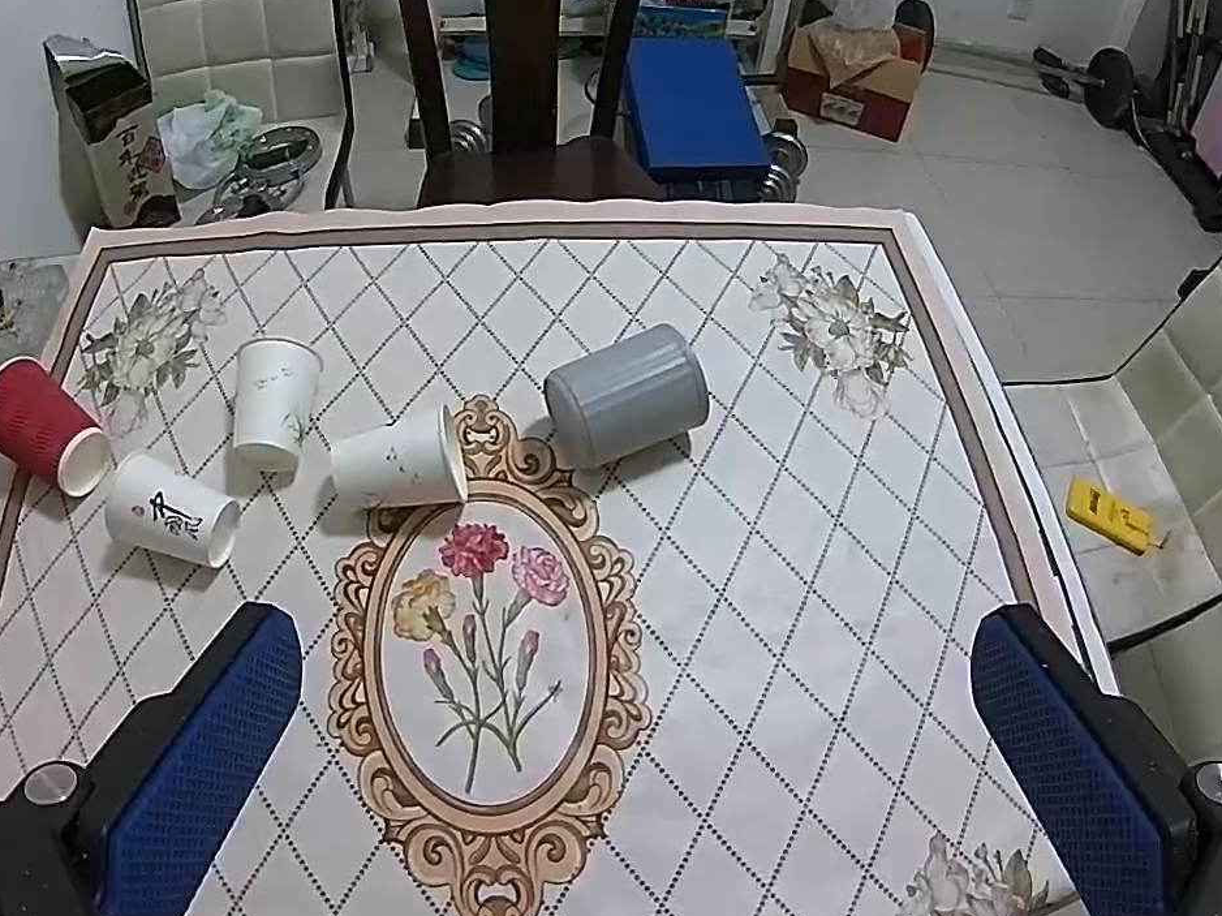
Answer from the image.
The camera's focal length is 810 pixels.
Q: What width must the gripper clear to close on the printed white cup near (407, 461)?
A: 58 mm
Q: What width must the gripper clear to close on the grey cup near (639, 391)?
A: 78 mm
Q: How long is the grey cup near (639, 391) in reality?
A: 115 mm
